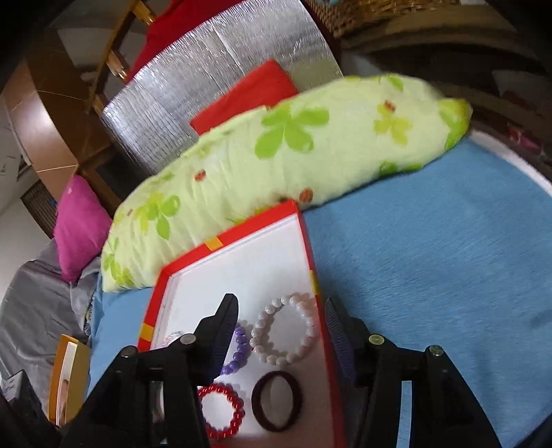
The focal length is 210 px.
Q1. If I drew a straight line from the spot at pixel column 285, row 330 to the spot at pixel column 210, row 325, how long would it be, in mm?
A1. approx. 108 millimetres

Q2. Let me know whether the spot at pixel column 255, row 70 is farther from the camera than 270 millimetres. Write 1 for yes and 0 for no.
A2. 1

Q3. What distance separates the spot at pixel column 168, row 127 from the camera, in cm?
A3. approx. 72.5 centimetres

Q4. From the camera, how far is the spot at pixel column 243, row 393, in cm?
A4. approx. 15.4 centimetres

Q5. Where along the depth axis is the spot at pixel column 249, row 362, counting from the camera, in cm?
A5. approx. 17.3 centimetres

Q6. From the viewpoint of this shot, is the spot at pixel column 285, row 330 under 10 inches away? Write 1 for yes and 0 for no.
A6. 1

